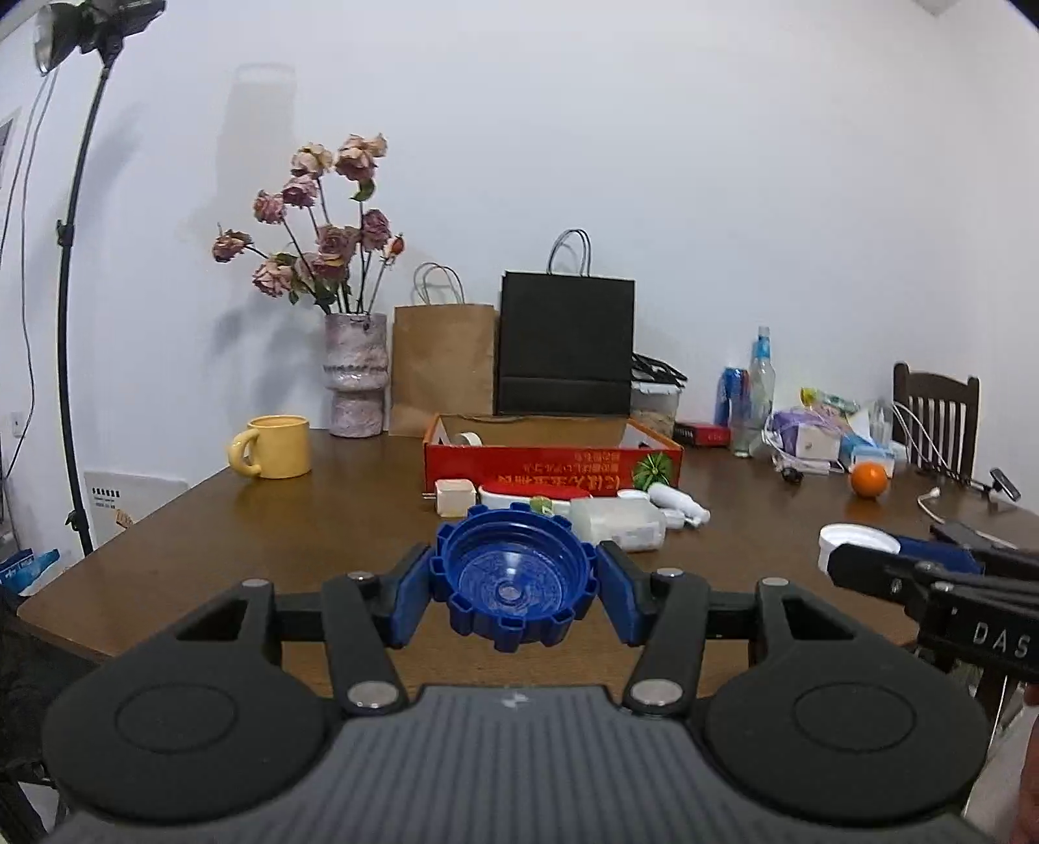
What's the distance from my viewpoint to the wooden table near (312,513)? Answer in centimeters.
52.2

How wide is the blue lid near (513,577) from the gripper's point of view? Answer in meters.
0.047

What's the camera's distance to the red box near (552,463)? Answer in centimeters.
59.1

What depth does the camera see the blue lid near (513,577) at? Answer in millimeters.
145

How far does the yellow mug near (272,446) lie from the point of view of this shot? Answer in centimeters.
61.8

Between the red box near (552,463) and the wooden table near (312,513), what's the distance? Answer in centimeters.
29.5

